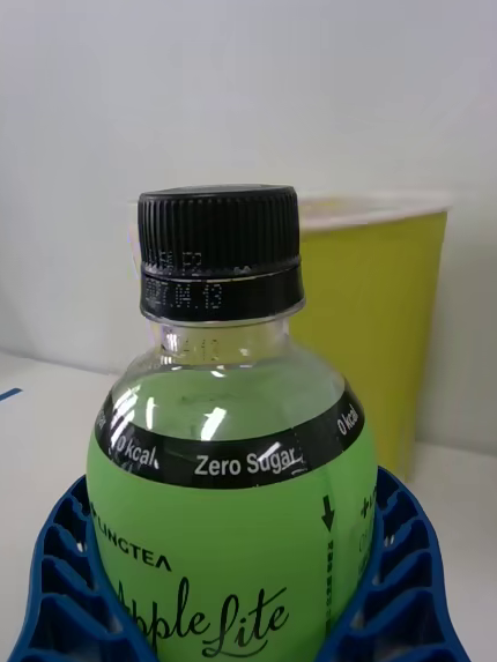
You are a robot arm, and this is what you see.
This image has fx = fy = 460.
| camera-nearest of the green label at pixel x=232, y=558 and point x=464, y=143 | green label at pixel x=232, y=558 |
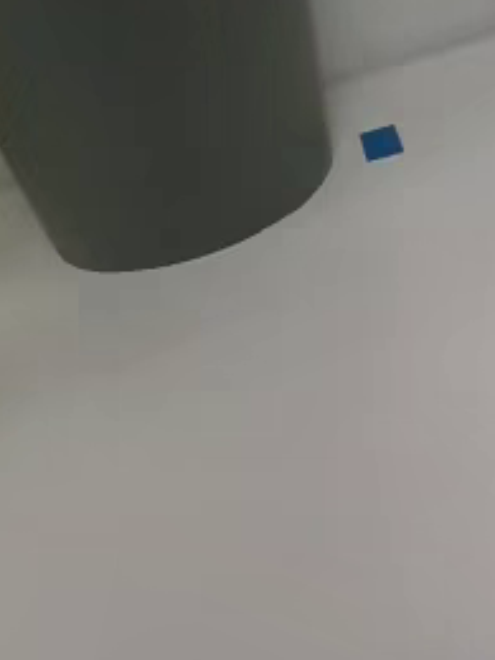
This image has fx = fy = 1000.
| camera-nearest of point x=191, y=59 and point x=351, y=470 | point x=351, y=470 |
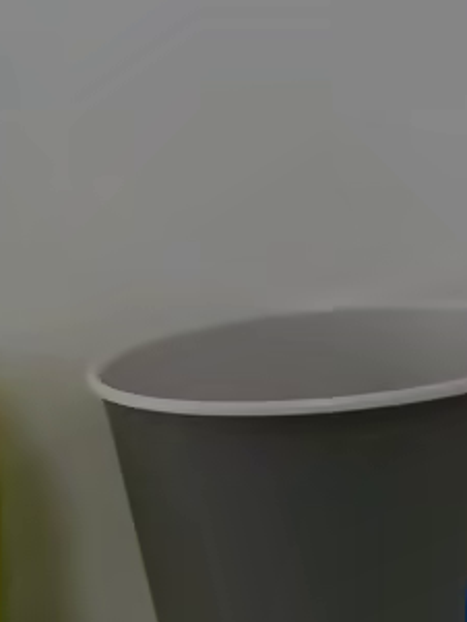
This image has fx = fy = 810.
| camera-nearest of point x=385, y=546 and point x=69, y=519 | point x=385, y=546 |
